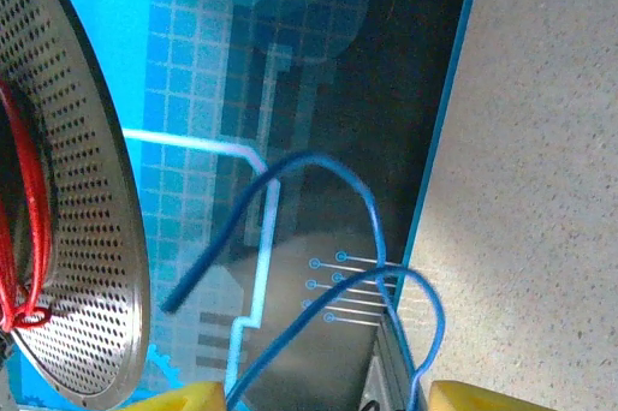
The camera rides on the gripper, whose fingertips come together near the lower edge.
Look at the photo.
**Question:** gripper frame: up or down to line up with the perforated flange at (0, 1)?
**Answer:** up

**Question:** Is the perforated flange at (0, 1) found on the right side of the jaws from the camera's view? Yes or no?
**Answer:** no

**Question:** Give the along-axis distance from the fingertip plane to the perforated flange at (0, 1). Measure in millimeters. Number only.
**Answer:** 91

